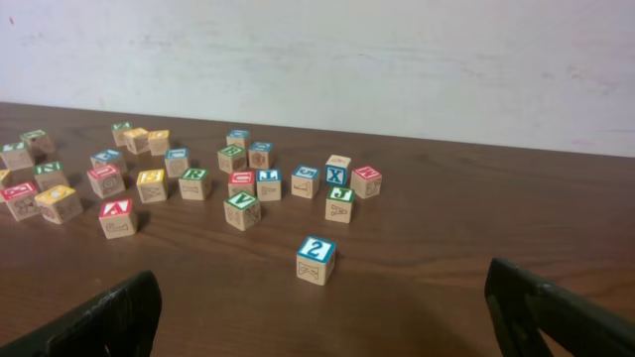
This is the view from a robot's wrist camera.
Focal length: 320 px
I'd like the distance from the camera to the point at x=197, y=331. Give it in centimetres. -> The camera is 26 centimetres from the point at x=197, y=331.
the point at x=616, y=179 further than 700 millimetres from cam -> no
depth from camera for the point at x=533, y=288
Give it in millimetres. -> Around 74 millimetres.
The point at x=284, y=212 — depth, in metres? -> Around 0.40 metres.
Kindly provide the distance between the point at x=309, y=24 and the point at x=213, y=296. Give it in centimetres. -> About 45 centimetres apart.
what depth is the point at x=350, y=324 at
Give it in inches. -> The point at x=350, y=324 sits about 11 inches away.
